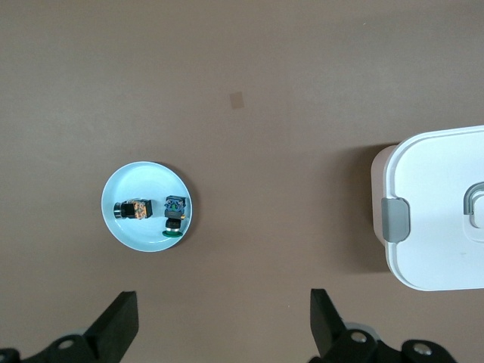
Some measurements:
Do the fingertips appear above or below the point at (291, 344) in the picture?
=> In the picture, the fingertips are above the point at (291, 344).
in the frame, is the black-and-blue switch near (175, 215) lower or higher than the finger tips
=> The black-and-blue switch near (175, 215) is higher in the frame.
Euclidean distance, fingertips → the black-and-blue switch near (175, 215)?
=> Distance is 42.0 centimeters.
